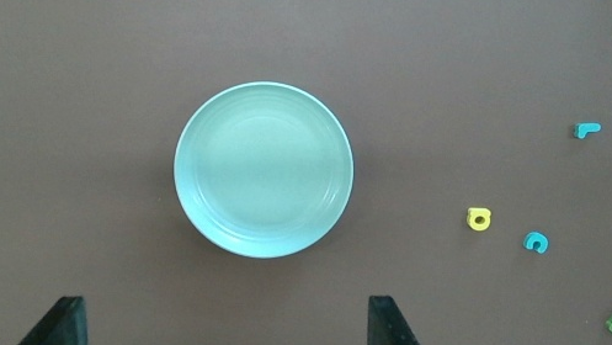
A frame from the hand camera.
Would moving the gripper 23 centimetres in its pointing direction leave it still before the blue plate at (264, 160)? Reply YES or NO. YES
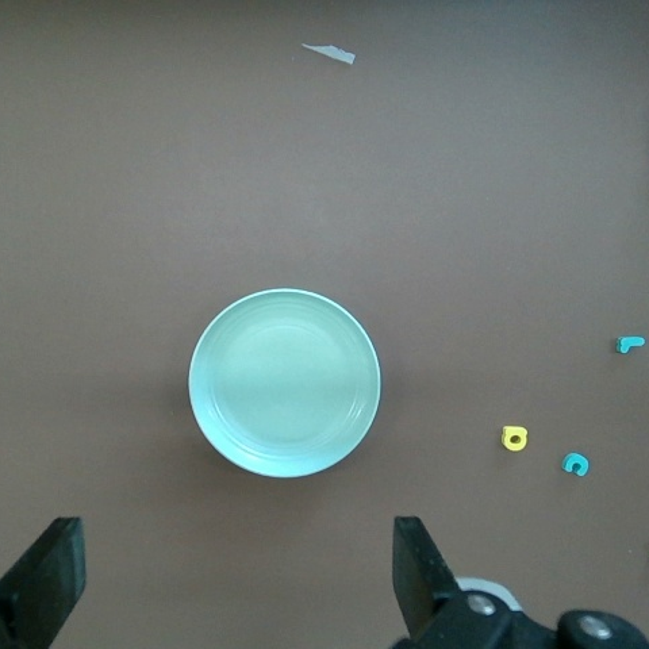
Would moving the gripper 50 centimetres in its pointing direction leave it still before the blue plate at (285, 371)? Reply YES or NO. NO
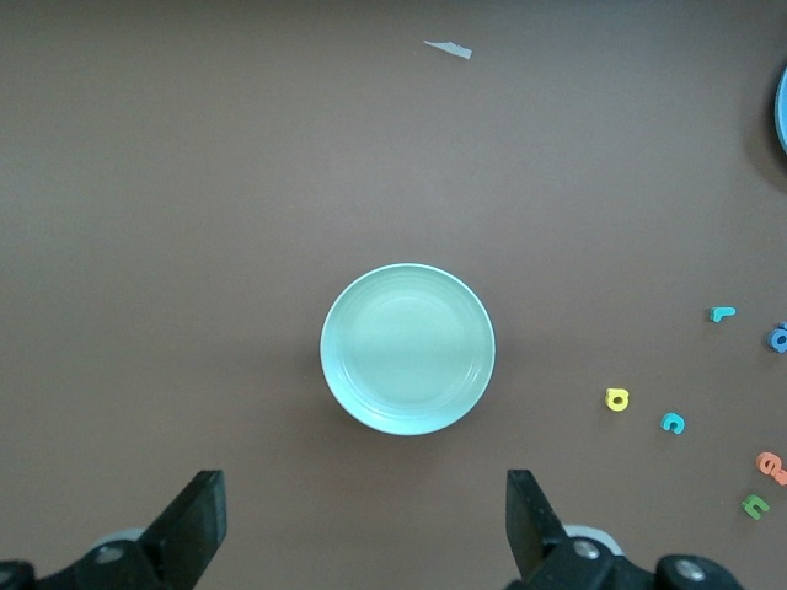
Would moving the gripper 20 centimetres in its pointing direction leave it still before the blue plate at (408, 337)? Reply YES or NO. YES
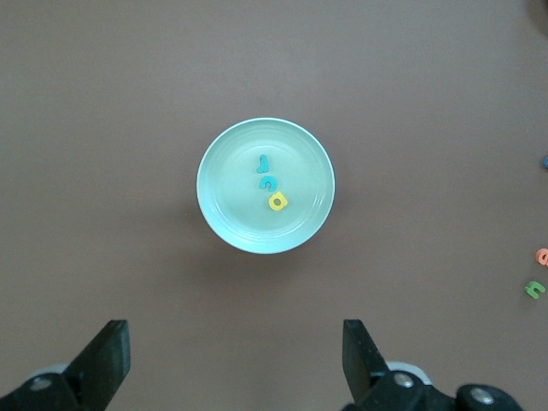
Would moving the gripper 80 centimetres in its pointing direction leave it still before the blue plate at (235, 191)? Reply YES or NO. NO
